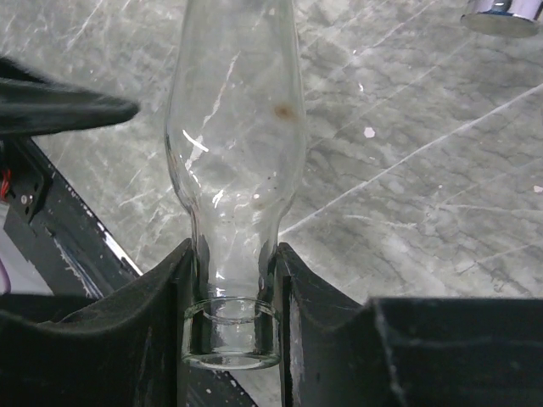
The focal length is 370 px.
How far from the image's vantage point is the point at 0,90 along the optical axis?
0.325ft

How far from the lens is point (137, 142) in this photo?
1.113 ft

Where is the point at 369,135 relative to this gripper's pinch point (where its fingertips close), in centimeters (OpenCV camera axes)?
(7.8, -6.3, 9.6)

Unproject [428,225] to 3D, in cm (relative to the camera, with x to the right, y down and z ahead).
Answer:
(9.7, 1.4, 23.3)

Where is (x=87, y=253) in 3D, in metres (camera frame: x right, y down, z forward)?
(-0.196, 0.054, 0.381)

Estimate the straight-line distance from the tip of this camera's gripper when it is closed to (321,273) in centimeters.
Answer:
13.2

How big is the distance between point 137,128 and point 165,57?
70mm

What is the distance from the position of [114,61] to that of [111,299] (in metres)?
0.326

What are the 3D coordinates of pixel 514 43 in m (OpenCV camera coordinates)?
(0.133, -0.088, 0.207)

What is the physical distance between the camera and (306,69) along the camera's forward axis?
0.854ft

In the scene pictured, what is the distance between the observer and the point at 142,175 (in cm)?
33.9

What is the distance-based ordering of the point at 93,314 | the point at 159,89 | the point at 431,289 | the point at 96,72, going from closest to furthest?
1. the point at 93,314
2. the point at 431,289
3. the point at 159,89
4. the point at 96,72

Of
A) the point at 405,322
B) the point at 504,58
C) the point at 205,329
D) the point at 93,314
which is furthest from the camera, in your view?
the point at 504,58

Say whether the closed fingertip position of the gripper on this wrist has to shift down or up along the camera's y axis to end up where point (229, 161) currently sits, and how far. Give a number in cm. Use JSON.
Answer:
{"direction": "up", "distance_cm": 3.2}

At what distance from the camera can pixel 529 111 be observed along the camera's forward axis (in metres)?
0.206

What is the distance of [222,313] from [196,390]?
25.8cm

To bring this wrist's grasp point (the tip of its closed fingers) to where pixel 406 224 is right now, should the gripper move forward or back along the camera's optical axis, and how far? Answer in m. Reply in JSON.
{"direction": "forward", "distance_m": 0.090}

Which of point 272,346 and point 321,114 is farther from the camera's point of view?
point 321,114

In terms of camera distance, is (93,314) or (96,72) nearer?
(93,314)

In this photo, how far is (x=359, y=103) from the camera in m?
0.246

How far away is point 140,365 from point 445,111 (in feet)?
0.722

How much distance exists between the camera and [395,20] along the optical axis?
0.232 metres

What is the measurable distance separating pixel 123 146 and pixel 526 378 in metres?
0.365

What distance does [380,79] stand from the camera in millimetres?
239

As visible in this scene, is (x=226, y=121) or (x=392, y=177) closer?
(x=226, y=121)

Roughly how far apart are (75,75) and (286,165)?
1.135 feet

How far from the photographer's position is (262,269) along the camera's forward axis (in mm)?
122
